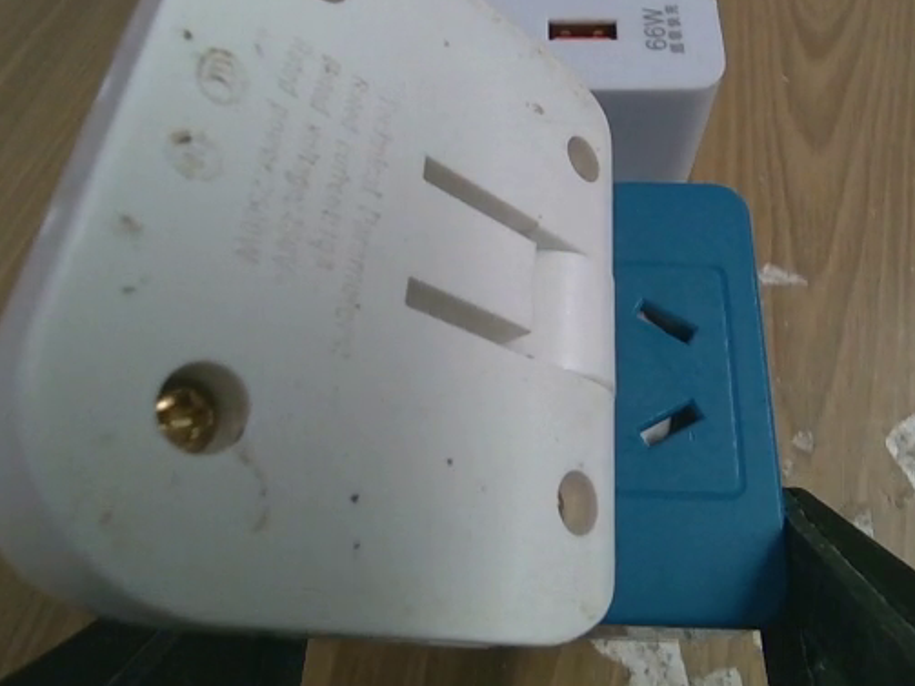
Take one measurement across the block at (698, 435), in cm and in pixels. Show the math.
True size ≈ 5.7 cm
Edges: (693, 626), (705, 184)
Size in pixels = √((705 − 693)² + (626 − 184)²) = 442 px
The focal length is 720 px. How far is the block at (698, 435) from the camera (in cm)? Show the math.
Depth = focal length × true size / size in pixels = 720 × 5.7 / 442 = 9.3 cm
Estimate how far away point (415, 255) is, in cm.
6.4
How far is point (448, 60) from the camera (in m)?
0.073
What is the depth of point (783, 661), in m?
0.085
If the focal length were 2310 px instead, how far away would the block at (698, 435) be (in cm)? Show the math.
Depth = focal length × true size / size in pixels = 2310 × 5.7 / 442 = 29.8 cm
